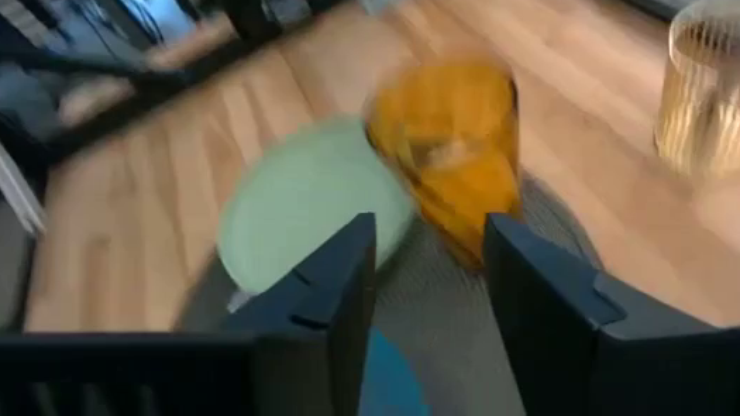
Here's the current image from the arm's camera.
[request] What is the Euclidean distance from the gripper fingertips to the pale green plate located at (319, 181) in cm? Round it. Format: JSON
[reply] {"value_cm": 39}
